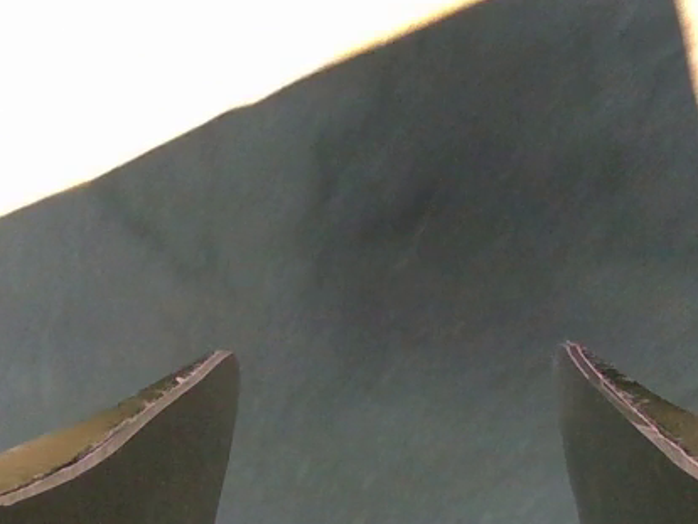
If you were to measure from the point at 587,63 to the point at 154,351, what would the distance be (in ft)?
0.47

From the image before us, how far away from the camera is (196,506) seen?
0.12 metres

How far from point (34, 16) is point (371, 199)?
0.09 metres

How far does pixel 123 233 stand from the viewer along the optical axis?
0.19 m

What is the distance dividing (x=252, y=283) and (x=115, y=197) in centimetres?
4.2

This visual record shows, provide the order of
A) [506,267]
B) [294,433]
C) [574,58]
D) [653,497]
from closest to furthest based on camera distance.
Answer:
[653,497] < [574,58] < [506,267] < [294,433]

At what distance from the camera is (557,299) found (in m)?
0.18

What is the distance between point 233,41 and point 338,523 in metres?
0.15

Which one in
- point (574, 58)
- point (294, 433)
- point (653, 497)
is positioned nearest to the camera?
point (653, 497)

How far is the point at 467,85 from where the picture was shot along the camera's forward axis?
0.16 m

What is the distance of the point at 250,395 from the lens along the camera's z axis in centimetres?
20.0

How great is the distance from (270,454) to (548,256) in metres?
0.10

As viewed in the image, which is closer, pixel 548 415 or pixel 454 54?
pixel 454 54

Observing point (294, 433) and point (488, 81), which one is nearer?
point (488, 81)

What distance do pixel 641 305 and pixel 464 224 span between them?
0.05 metres

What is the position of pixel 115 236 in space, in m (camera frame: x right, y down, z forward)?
(-0.063, -0.007, 0.188)

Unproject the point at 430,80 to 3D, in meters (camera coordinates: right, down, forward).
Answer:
(0.020, -0.044, 0.161)

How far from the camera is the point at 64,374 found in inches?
8.12

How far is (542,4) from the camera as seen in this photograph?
0.15 metres

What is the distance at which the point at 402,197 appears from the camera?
17.3cm

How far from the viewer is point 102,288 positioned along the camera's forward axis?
194 millimetres

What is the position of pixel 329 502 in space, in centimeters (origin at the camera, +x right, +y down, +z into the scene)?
(-0.6, 7.6, 21.0)

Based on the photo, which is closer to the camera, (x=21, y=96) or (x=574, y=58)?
(x=574, y=58)
